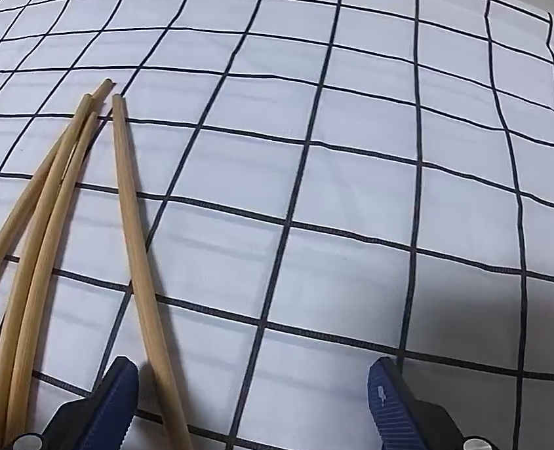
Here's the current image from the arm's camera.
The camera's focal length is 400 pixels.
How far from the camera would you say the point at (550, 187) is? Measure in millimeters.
around 155 millimeters
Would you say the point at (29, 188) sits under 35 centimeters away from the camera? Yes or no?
yes
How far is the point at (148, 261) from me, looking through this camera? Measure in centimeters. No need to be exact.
around 14 centimeters
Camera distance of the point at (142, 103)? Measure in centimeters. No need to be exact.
around 18 centimeters
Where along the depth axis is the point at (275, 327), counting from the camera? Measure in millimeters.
around 126 millimeters
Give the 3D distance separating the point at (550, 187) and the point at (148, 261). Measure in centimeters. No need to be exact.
around 18 centimeters
